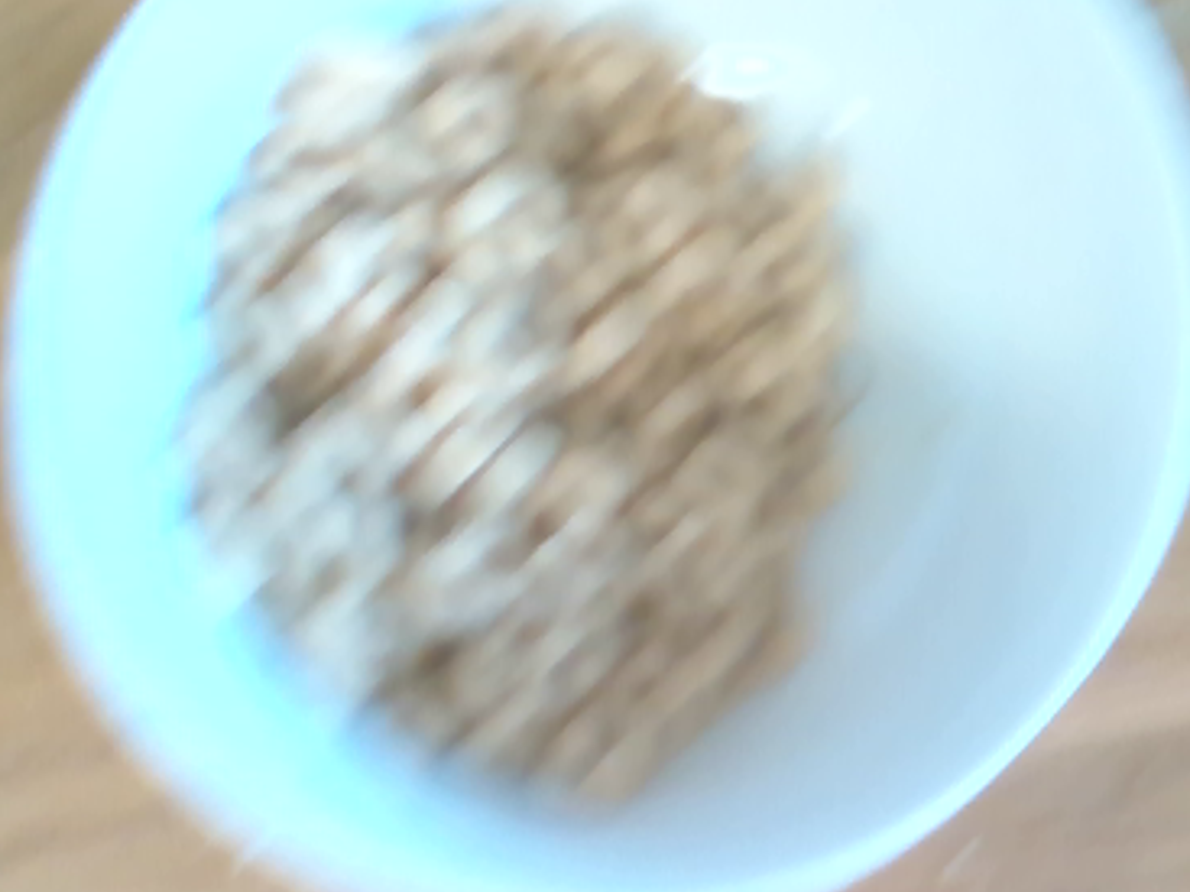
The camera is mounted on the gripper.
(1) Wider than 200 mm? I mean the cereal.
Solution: no
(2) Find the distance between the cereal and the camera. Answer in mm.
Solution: 268
